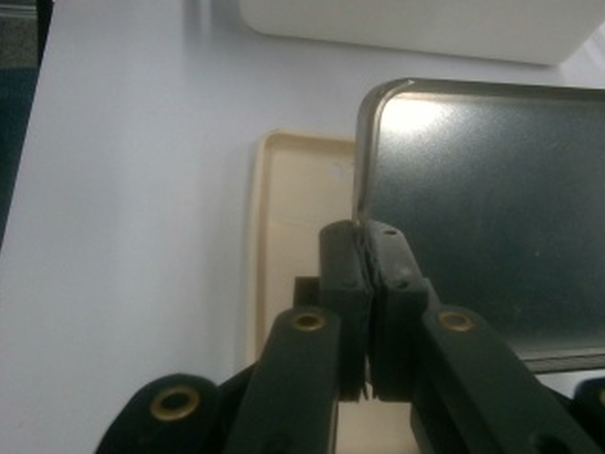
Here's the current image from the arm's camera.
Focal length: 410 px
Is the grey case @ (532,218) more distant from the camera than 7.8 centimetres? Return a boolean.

true

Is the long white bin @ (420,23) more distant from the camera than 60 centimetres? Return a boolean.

false

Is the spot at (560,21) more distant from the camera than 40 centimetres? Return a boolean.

false

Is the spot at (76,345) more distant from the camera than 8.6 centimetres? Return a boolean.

true

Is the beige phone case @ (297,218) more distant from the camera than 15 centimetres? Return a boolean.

true

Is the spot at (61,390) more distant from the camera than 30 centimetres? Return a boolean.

false

